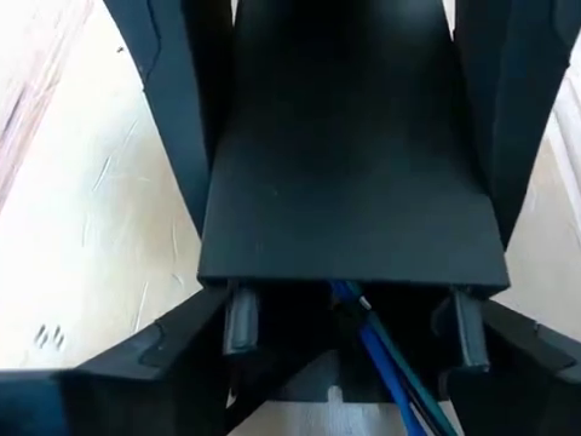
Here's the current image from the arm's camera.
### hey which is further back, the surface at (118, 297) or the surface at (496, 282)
surface at (118, 297)

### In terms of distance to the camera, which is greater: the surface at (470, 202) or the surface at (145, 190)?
surface at (145, 190)

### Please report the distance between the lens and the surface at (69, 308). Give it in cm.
11.0

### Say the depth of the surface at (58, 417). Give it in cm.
3.6

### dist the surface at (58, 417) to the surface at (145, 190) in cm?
9.8

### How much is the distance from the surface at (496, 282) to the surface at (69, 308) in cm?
10.8

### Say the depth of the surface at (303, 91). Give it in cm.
8.3

